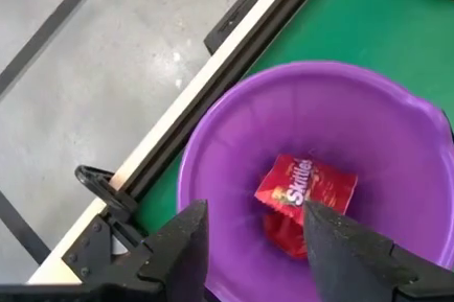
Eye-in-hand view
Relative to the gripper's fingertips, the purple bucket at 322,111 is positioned 6.1 cm right, 0.0 cm up and 15.4 cm forward.
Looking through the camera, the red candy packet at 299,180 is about 28.7 cm away.
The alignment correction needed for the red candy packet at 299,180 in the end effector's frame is 5.1 cm right and 6.2 cm down.
